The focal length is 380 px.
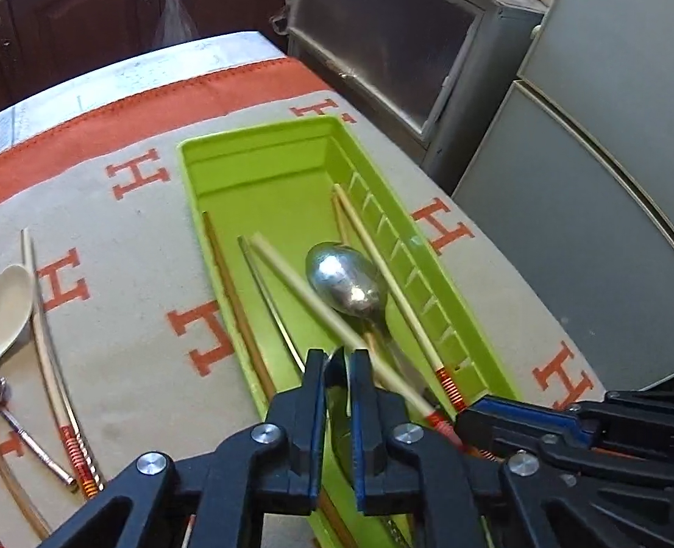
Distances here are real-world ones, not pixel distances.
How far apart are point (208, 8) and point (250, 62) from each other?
62.0cm

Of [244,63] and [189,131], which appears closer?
[189,131]

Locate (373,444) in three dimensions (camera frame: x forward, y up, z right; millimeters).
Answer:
(78, -38, 8)

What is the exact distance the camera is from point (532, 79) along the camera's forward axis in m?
0.470

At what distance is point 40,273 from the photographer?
0.650 feet

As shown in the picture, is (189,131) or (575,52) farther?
(575,52)

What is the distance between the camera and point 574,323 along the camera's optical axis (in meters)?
0.575

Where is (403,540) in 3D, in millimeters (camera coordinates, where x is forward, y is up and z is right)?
(159, -142, 34)

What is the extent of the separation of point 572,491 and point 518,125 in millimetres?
609

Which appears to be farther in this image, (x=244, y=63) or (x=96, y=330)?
(x=244, y=63)

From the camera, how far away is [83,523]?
4.7cm

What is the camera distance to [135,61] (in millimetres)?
347

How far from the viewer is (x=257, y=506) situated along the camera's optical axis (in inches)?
2.54

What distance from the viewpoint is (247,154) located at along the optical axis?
0.804 feet

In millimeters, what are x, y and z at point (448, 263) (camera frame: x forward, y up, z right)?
(260, 8, 79)

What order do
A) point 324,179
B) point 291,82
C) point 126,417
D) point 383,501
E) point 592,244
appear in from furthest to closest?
point 592,244, point 291,82, point 324,179, point 126,417, point 383,501

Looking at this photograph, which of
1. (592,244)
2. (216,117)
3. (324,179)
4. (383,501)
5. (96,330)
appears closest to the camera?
(383,501)

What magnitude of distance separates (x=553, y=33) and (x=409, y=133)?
372mm

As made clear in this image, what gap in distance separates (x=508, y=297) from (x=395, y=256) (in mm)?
95

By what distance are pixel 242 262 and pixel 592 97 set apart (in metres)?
0.516

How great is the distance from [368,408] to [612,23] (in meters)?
0.557

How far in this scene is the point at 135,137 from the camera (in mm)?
274

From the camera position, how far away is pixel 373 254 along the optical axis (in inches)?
9.65
